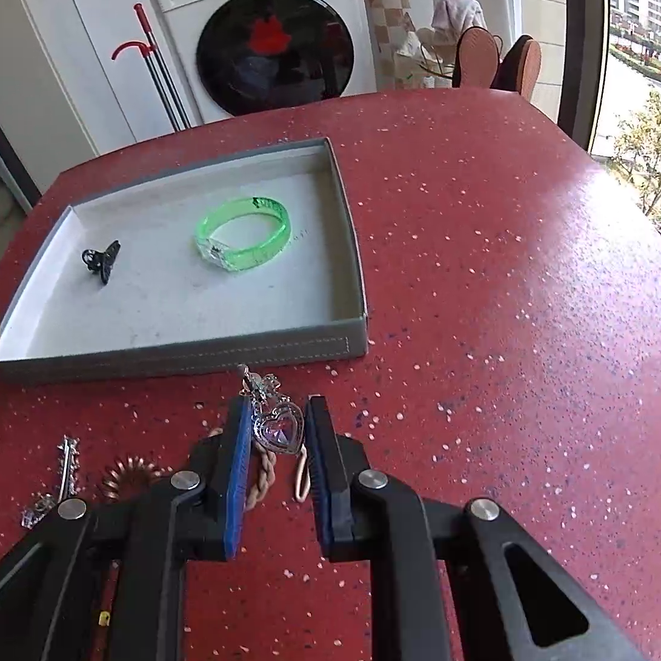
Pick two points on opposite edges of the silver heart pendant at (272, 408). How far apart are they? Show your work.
True size ≈ 3.0 cm
Endpoints: (264, 376), (285, 454)
Size in the image = √((285 − 264)² + (454 − 376)²) = 81 px
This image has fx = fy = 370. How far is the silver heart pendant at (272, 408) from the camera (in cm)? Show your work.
Distance from the camera = focal length × true size ÷ size in the image = 370 × 3.0 ÷ 81 = 13.7 cm
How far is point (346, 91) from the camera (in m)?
1.078
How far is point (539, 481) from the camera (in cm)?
14.1
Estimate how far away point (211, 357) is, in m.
0.212
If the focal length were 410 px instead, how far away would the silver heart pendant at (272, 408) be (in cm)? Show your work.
Distance from the camera = focal length × true size ÷ size in the image = 410 × 3.0 ÷ 81 = 15.2 cm
